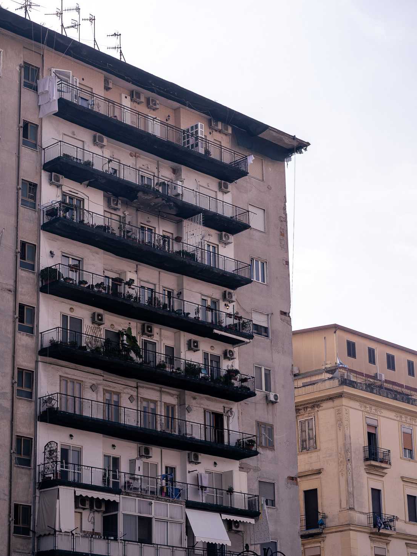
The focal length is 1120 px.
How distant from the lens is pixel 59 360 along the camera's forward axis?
47.0 metres

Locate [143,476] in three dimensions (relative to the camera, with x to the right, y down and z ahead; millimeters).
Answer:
(-2825, 8598, 48703)

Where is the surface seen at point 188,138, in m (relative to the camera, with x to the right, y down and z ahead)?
(-1.01, -7.04, 56.55)

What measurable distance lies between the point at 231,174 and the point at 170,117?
4.25 m

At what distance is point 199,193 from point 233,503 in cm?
1516

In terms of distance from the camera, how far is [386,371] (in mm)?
69743

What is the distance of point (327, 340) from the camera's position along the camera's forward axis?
222 feet

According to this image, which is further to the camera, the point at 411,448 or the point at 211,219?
the point at 411,448

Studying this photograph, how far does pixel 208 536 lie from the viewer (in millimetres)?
48990

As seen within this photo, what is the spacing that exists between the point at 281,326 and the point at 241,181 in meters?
7.93

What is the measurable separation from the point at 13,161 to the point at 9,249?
404cm

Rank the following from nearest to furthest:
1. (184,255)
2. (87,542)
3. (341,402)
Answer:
(87,542), (184,255), (341,402)

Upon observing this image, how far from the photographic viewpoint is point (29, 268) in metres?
47.4

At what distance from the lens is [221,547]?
50525 mm

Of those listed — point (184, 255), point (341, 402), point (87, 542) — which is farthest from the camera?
point (341, 402)

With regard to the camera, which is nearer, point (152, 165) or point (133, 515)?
point (133, 515)

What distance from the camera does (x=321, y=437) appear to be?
63.3 metres

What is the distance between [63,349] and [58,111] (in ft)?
36.1

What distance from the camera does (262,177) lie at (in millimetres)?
60636

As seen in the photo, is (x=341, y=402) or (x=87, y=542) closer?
(x=87, y=542)

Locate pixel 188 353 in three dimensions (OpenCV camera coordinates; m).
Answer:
(-0.96, 3.57, 53.00)

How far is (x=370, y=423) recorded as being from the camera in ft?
210

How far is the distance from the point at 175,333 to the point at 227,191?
29.5 ft
